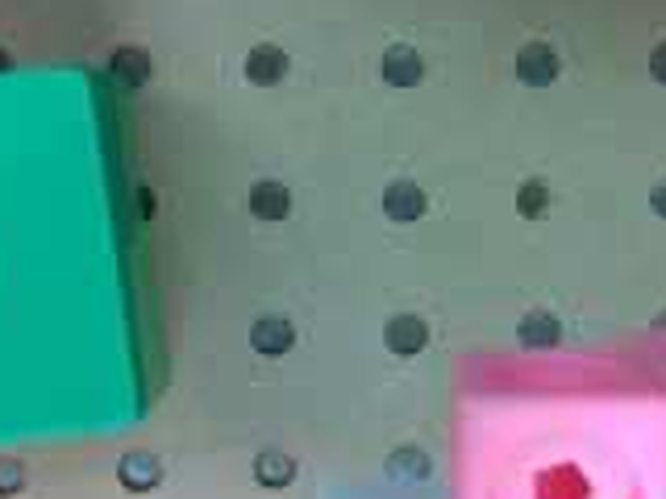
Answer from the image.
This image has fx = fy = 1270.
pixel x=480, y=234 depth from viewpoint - 23 centimeters.
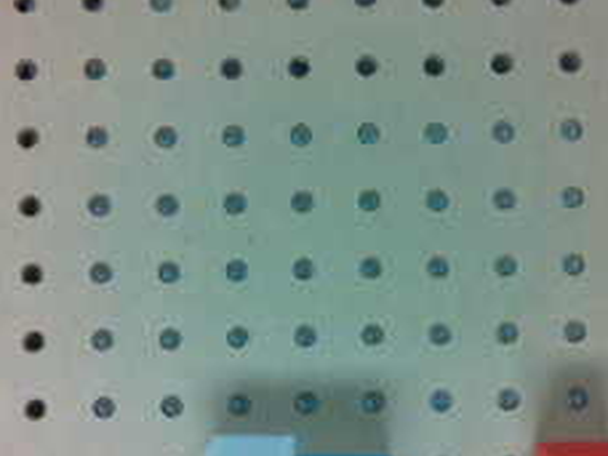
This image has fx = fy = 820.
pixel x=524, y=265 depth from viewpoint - 30 centimeters.
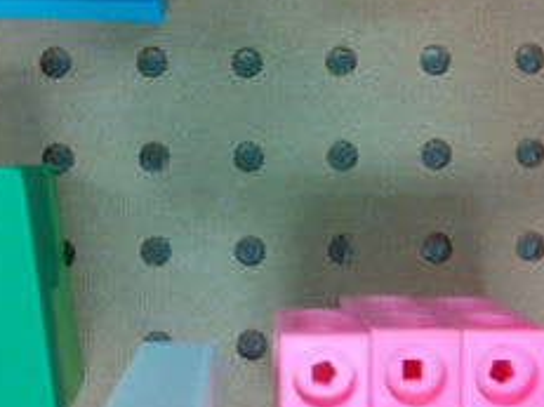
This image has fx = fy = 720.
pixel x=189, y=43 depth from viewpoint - 19 centimeters.
